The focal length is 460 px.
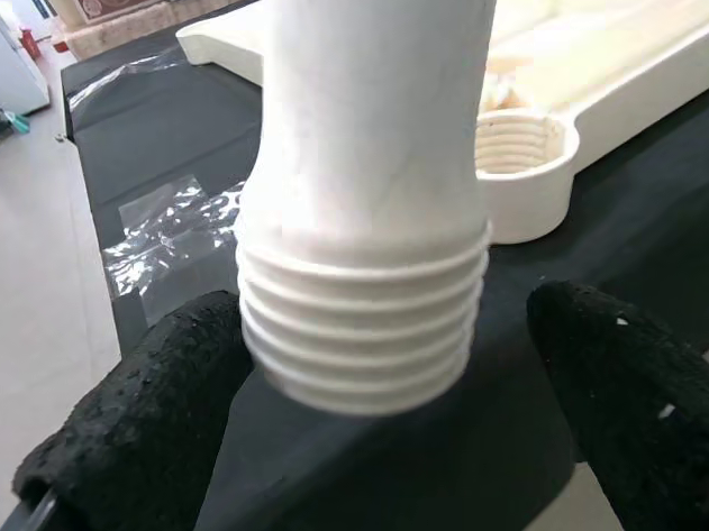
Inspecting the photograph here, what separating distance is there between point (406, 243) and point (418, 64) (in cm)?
2.6

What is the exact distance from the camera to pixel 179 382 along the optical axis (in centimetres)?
6.7

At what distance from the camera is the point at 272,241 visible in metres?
0.073

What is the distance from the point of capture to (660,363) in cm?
6.5

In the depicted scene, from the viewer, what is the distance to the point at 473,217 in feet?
0.253

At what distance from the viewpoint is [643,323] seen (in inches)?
2.88

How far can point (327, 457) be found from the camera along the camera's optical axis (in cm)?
15.7

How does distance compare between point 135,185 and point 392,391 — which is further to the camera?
point 135,185

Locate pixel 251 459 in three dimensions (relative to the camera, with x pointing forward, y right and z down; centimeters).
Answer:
(15.4, -3.5, 6.6)

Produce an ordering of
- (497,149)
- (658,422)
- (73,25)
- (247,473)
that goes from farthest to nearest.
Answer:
(73,25) → (497,149) → (247,473) → (658,422)

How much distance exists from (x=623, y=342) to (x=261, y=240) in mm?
60

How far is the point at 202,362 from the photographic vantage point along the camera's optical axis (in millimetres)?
73

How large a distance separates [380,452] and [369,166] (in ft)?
0.415

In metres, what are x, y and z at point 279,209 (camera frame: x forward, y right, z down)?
(0.072, -0.012, -0.009)

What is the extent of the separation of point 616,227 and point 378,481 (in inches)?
5.73

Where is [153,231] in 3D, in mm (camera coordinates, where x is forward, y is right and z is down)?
(287, -126, -21)

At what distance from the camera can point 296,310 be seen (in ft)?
0.238

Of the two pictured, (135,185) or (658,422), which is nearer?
(658,422)

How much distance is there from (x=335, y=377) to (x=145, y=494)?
3.3cm

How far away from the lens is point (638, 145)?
23.7 centimetres

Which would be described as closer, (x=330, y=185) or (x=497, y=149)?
(x=330, y=185)

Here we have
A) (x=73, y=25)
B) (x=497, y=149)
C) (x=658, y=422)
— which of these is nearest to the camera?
(x=658, y=422)

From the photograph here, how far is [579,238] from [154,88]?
1.753 feet
